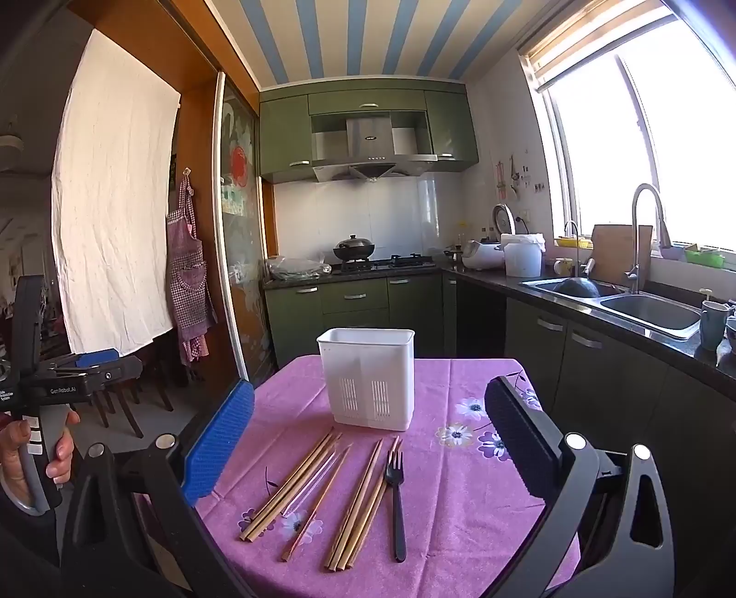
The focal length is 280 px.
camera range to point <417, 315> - 205.3 cm
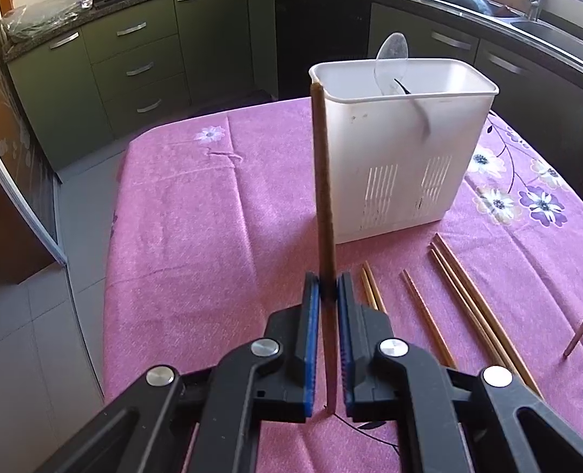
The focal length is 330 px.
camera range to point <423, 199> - 29.0 cm
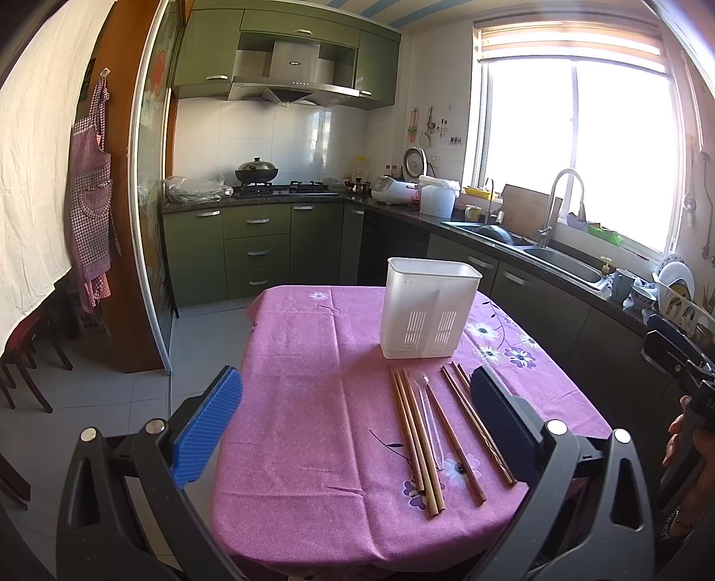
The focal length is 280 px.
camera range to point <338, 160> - 232.9 cm
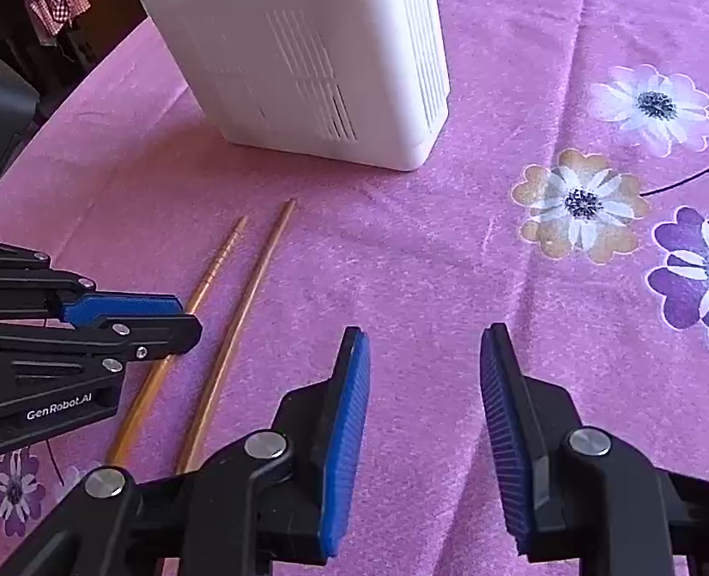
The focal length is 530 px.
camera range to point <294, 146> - 27.8 cm
